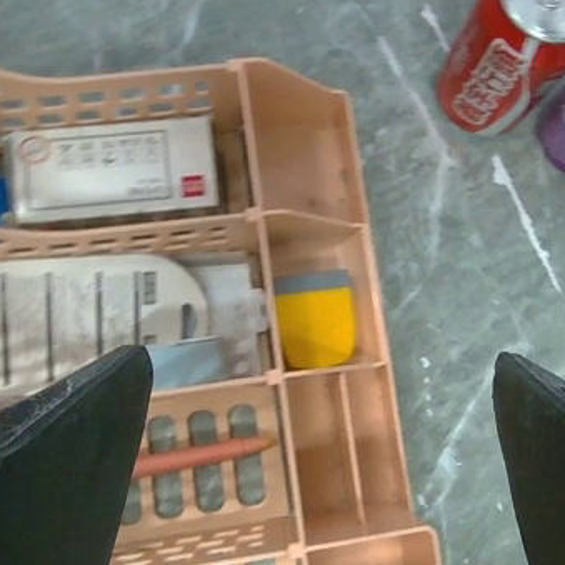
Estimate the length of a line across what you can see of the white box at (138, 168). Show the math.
Actual span ≈ 11.4 cm
Endpoints: (9, 180), (215, 161)
Apparent span = sqrt((215 - 9)^2 + (180 - 161)^2) = 207 px
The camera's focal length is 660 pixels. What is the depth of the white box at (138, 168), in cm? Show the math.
Depth = focal length * actual span / apparent span = 660 * 11.4 / 207 = 36.3 cm
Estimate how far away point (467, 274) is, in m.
0.421
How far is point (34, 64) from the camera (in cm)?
41.7
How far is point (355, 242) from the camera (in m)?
0.380
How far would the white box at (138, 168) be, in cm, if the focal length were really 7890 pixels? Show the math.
Depth = focal length * actual span / apparent span = 7890 * 11.4 / 207 = 434.5 cm
